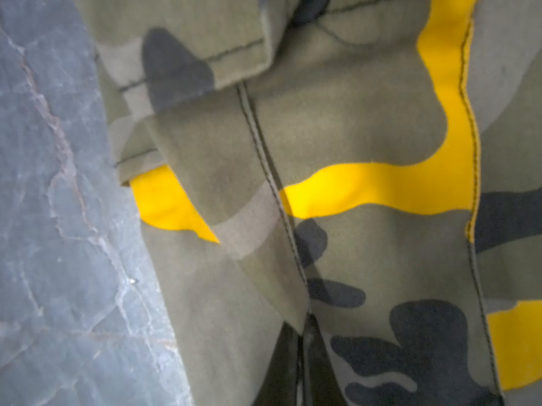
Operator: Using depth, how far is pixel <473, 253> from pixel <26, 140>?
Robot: Around 8.1 in.
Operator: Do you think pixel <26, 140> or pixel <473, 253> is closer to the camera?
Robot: Pixel <473, 253>.
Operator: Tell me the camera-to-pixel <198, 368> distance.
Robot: Around 4.2 in.
